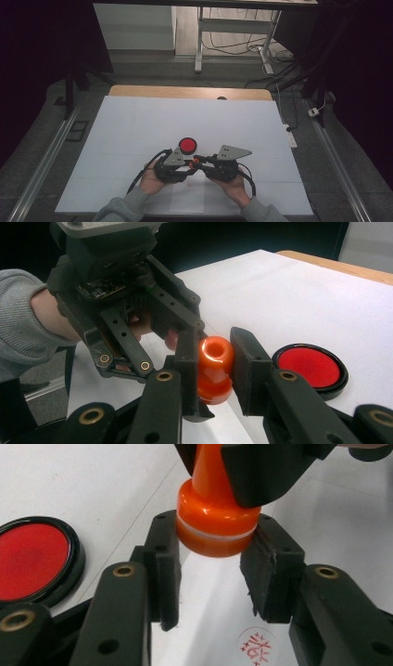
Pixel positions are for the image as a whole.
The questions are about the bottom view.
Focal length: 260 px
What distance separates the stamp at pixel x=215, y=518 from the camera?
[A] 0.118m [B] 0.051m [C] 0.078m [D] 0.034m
C

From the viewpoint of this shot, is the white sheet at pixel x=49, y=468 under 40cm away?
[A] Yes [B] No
A

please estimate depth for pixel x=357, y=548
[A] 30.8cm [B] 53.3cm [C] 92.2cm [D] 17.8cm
D

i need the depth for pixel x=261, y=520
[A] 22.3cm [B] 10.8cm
B

